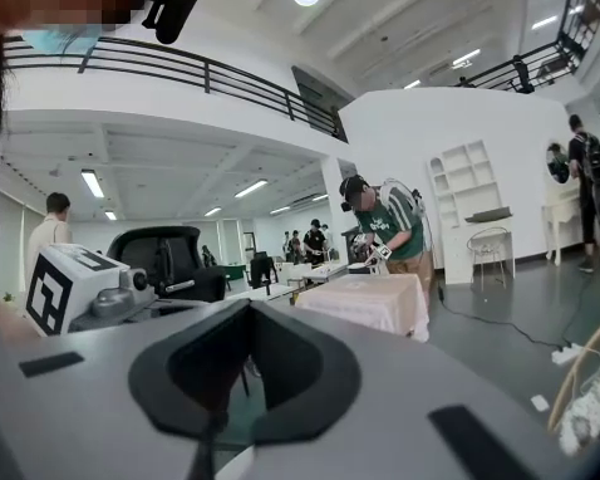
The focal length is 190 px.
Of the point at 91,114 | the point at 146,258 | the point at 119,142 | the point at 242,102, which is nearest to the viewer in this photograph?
the point at 146,258

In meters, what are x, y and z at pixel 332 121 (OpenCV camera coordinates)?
(0.812, -2.561, 3.755)

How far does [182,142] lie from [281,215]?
4.685 meters

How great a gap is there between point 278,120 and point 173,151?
5.210 ft

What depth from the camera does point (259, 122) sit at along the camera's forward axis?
2058mm

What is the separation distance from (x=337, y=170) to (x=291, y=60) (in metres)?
2.662

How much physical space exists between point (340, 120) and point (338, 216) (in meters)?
2.157

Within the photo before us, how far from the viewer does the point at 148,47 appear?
1073mm

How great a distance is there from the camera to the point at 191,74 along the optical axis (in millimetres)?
1537

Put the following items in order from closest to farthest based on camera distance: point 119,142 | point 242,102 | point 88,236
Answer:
1. point 119,142
2. point 242,102
3. point 88,236

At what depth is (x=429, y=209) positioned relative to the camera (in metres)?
2.846

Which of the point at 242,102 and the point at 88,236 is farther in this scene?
the point at 88,236

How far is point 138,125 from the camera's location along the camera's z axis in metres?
1.173

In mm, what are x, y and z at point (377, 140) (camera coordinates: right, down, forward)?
(1489, -1755, 3191)

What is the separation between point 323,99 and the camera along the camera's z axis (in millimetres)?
5083

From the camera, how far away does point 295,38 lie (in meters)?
3.115

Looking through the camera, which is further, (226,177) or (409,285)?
(226,177)

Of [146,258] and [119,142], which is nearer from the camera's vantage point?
[146,258]

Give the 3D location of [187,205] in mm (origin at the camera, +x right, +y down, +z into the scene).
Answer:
(-3022, -888, 4480)

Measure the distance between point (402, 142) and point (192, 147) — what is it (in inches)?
133.42

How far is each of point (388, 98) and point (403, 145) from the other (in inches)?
36.38

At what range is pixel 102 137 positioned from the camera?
1.080 m

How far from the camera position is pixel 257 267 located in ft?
12.856
